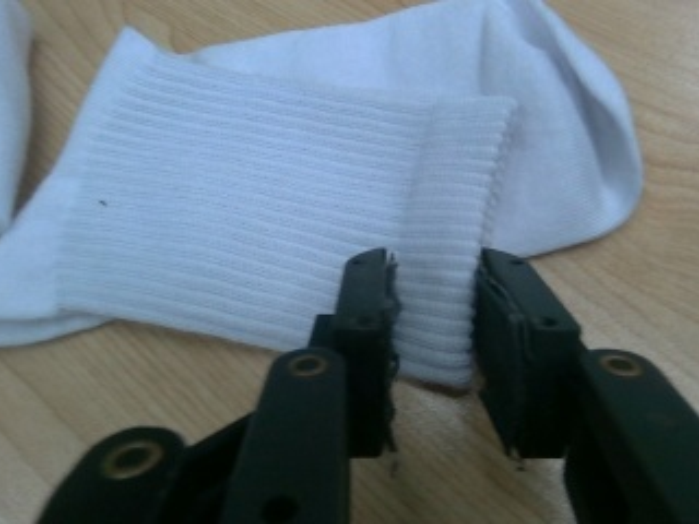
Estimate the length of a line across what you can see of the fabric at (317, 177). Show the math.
Real size ≈ 14.9 cm
Edge pixels: (61, 155), (631, 205)
Size in the image = sqrt((631 - 61)^2 + (205 - 155)^2) = 572 px
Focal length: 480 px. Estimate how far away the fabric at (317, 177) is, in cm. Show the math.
Depth = focal length * real size / size in the image = 480 * 14.9 / 572 = 12.5 cm
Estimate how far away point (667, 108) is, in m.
0.130
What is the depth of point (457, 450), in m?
0.103
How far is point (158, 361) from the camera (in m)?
0.115
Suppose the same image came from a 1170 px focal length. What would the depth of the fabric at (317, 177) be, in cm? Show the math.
Depth = focal length * real size / size in the image = 1170 * 14.9 / 572 = 30.5 cm
